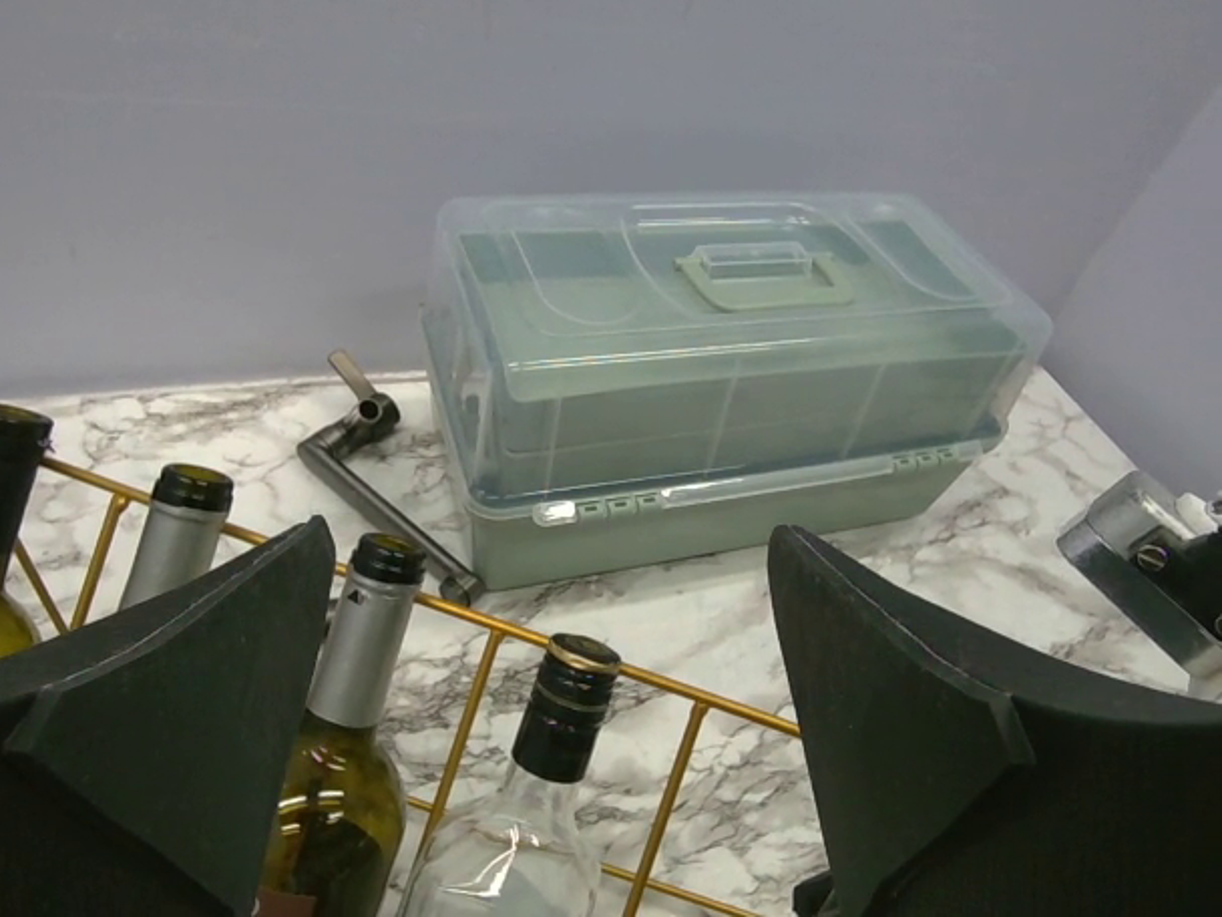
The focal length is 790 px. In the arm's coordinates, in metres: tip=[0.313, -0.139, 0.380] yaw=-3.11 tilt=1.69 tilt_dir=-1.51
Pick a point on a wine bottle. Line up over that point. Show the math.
Wine bottle: at (509, 855)
Spot straight below the gripper: (481, 879)
Offset right in the picture ≈ 0.009 m
Offset up in the picture ≈ 0.009 m
Picture right, in the arm's axes = (cos(yaw), sin(yaw)) = (cos(-3.11), sin(-3.11)) = (-1.000, -0.032)
Picture up, in the arm's axes = (-sin(yaw), cos(yaw)) = (0.032, -1.000)
Move = offset right × picture right + offset up × picture up = 0.009 × (-1.000, -0.032) + 0.009 × (0.032, -1.000) = (-0.009, -0.009) m
New position = tip + move = (0.313, -0.139) + (-0.009, -0.009) = (0.304, -0.148) m
Distance to move = √((-0.009)² + (-0.009)²) = 0.013 m
Lined up to begin with (within 0.02 m)? 0.013 < 0.02, so yes
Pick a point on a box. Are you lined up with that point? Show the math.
Box: at (674, 375)
Spot straight below the gripper: (481, 879)
Offset right in the picture ≈ 0.083 m
Offset up in the picture ≈ 0.265 m
Picture right, in the arm's axes = (cos(yaw), sin(yaw)) = (cos(-3.11), sin(-3.11)) = (-1.000, -0.032)
Picture up, in the arm's axes = (-sin(yaw), cos(yaw)) = (0.032, -1.000)
Move = offset right × picture right + offset up × picture up = 0.083 × (-1.000, -0.032) + 0.265 × (0.032, -1.000) = (-0.075, -0.268) m
New position = tip + move = (0.313, -0.139) + (-0.075, -0.268) = (0.238, -0.407) m
Distance to move = √((-0.075)² + (-0.268)²) = 0.278 m
Lined up (within 0.02 m)? 0.278 ≥ 0.02, so no
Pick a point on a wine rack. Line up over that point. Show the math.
Wine rack: at (666, 684)
Spot straight below the gripper: (481, 879)
Offset right in the picture ≈ 0.064 m
Offset up in the picture ≈ 0.066 m
Picture right, in the arm's axes = (cos(yaw), sin(yaw)) = (cos(-3.11), sin(-3.11)) = (-1.000, -0.032)
Picture up, in the arm's axes = (-sin(yaw), cos(yaw)) = (0.032, -1.000)
Move = offset right × picture right + offset up × picture up = 0.064 × (-1.000, -0.032) + 0.066 × (0.032, -1.000) = (-0.062, -0.068) m
New position = tip + move = (0.313, -0.139) + (-0.062, -0.068) = (0.251, -0.207) m
Distance to move = √((-0.062)² + (-0.068)²) = 0.092 m
Lined up to begin with (within 0.02 m)? 0.092 ≥ 0.02, so no
